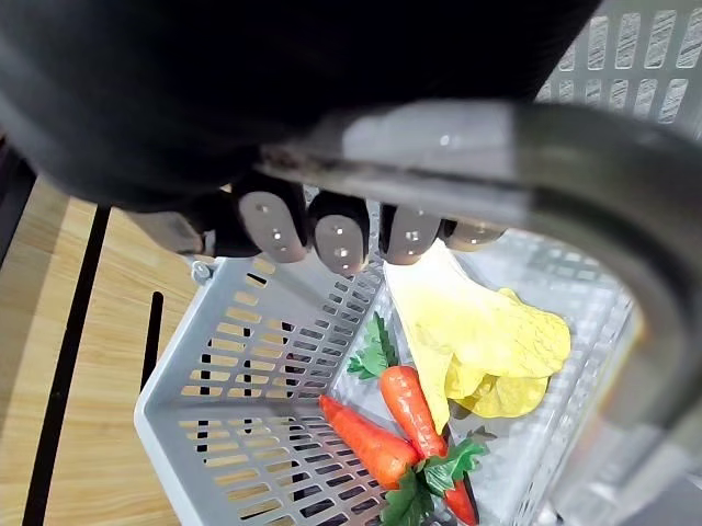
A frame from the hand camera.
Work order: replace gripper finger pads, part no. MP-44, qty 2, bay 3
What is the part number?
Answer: MP-44
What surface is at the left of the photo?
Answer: Light wood with dark gaps
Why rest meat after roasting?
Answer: Resting lets the juices settle, so less is lost when the meat is cut.
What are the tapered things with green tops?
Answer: They are carrots, probably imitation ones.
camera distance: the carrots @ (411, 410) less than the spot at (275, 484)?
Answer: Nope
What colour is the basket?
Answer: The basket is light grey.
